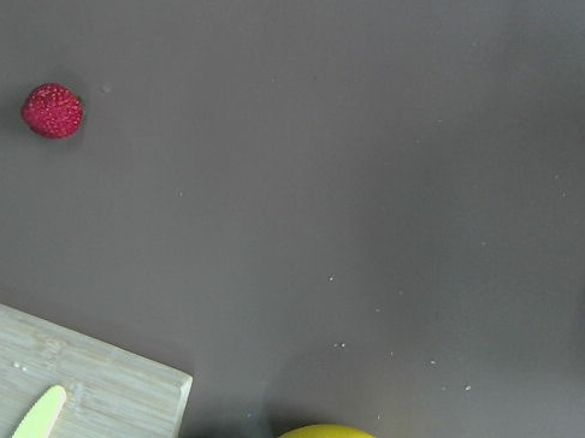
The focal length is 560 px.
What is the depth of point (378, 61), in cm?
30.7
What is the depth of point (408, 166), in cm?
31.0
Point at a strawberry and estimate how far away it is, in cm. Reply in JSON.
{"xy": [53, 112], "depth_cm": 31.1}
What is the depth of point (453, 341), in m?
0.32
